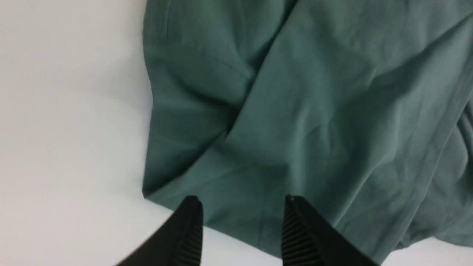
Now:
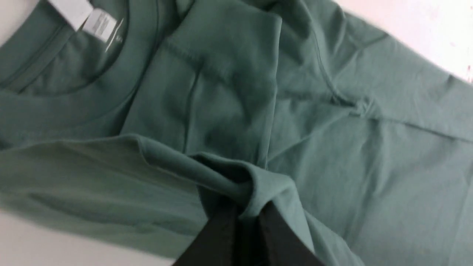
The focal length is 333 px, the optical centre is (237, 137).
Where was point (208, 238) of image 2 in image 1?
on the gripper
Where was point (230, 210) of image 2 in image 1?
on the gripper
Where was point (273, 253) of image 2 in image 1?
on the gripper
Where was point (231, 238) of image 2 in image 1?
on the gripper
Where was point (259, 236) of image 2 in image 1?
on the gripper
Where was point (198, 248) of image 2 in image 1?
on the gripper
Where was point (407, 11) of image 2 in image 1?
out of view
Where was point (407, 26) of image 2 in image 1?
out of view
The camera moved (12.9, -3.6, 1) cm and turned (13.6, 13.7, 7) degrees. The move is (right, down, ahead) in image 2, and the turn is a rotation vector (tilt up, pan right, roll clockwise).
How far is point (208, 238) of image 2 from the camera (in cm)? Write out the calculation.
Same point in image 1: it moves with the camera, so can't triangulate
Depth: about 8.6 cm
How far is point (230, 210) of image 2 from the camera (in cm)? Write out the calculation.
Same point in image 1: it moves with the camera, so can't triangulate
Depth: about 10.2 cm
